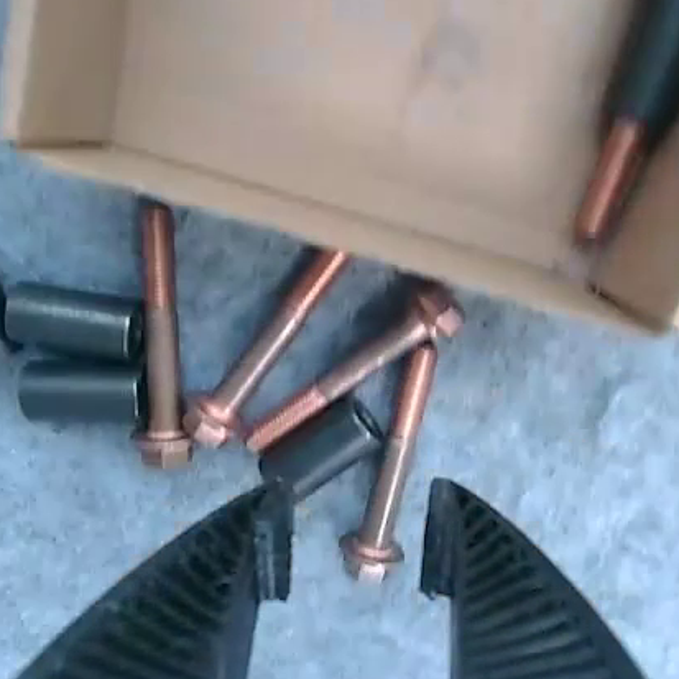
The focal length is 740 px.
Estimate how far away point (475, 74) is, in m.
0.193
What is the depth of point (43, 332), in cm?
20.5
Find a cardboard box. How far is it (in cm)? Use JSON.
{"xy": [400, 117], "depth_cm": 19.6}
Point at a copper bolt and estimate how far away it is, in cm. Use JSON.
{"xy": [212, 421], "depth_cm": 21.3}
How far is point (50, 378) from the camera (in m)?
0.209
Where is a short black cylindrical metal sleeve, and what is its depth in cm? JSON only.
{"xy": [63, 321], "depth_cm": 20.4}
